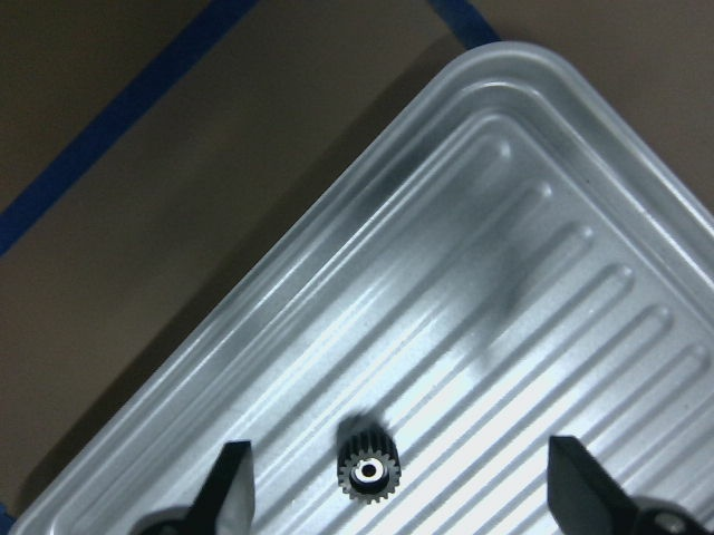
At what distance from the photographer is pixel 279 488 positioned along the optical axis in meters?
0.184

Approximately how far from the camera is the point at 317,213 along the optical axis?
6.54 inches

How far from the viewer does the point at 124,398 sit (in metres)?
0.182

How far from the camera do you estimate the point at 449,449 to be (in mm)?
182

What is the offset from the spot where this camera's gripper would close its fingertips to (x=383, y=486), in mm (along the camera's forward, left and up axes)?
(13, 4, -16)

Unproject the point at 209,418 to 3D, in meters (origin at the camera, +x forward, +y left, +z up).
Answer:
(0.180, 0.052, -0.053)

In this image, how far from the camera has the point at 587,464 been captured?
0.128 m

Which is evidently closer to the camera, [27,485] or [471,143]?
[471,143]

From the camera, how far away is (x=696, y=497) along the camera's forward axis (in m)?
0.184

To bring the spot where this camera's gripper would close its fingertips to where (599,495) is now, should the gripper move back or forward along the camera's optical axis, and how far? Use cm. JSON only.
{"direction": "back", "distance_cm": 4.5}

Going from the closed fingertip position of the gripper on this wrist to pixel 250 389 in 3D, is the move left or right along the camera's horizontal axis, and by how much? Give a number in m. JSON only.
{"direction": "left", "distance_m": 0.049}

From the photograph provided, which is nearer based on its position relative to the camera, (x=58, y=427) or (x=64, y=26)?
(x=64, y=26)

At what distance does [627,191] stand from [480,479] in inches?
4.33

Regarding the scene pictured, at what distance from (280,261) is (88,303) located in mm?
68

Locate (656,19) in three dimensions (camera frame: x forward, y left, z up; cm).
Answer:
(16.1, -9.3, 7.8)

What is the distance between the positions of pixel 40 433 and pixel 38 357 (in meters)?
0.028

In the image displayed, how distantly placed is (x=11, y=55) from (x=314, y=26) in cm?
9.7

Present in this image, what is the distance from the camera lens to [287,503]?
18.5cm

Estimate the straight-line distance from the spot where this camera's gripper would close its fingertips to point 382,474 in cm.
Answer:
2.0

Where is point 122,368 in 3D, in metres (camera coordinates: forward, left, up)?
(0.180, 0.082, -0.035)

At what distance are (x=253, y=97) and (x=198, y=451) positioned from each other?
0.123 meters

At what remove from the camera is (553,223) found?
0.169 meters

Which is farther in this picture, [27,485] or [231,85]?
[27,485]

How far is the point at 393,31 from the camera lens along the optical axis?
162 millimetres

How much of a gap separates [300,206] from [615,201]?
102mm
